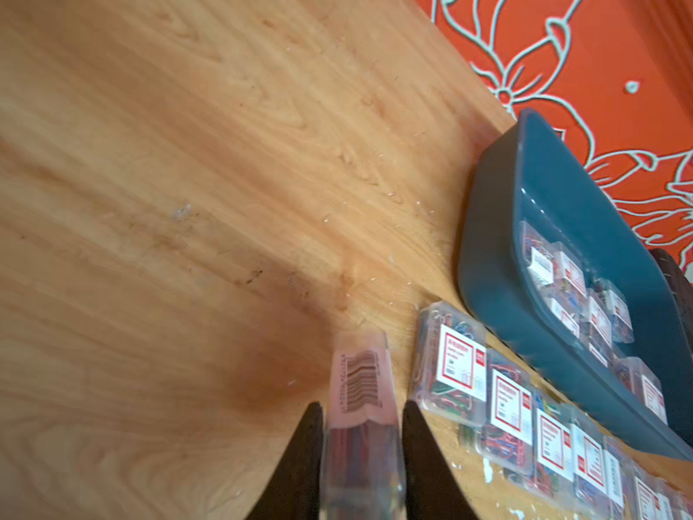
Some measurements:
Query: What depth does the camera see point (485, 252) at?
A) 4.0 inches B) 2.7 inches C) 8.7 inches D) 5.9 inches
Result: C
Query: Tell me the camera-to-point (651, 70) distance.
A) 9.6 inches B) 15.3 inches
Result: B
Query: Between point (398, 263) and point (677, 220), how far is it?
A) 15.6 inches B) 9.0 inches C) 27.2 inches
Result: C
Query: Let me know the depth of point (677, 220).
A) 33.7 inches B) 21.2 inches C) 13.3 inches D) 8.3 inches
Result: B
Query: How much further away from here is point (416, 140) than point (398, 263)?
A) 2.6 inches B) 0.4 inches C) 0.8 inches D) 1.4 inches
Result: A
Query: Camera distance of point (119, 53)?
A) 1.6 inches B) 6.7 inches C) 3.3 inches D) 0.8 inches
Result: B
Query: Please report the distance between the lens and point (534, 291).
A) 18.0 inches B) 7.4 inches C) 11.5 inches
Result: B
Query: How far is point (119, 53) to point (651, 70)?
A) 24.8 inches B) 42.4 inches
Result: A
